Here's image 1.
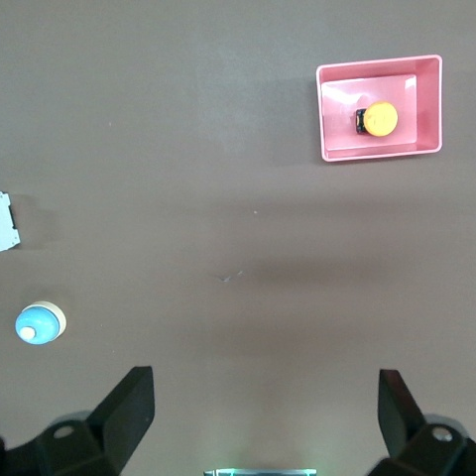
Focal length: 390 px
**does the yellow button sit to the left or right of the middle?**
Right

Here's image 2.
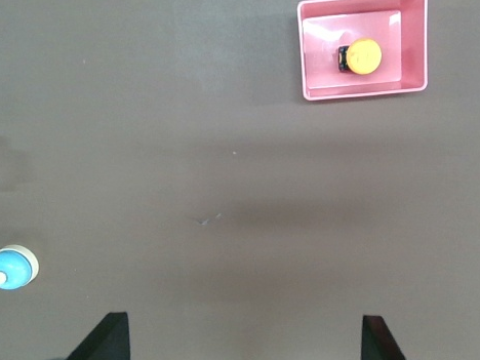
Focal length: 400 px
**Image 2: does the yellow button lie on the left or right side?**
Right

